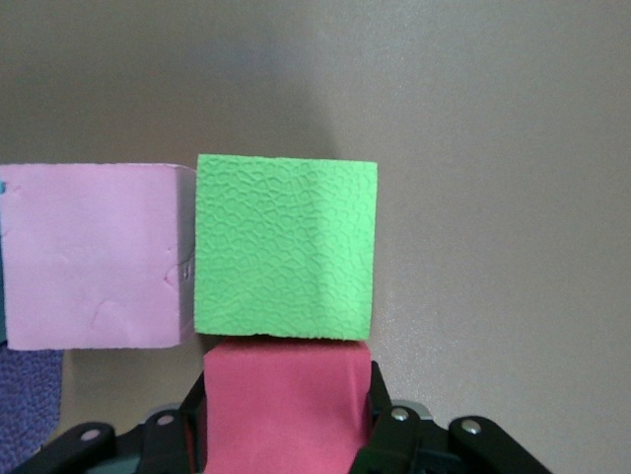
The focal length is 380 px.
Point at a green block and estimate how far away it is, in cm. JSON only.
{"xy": [286, 224], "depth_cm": 13.0}
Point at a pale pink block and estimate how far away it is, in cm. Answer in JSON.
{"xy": [100, 236], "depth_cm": 12.8}
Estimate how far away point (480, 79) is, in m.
0.187
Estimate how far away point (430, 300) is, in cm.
19.2
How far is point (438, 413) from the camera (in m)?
0.195
